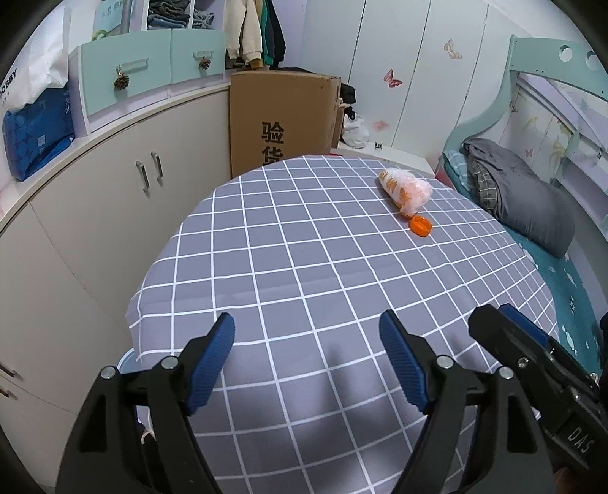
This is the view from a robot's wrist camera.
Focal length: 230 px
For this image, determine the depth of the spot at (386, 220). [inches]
11.6
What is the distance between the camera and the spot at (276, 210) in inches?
11.0
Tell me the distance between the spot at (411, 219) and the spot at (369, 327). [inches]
6.8
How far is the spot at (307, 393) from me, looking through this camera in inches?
5.6
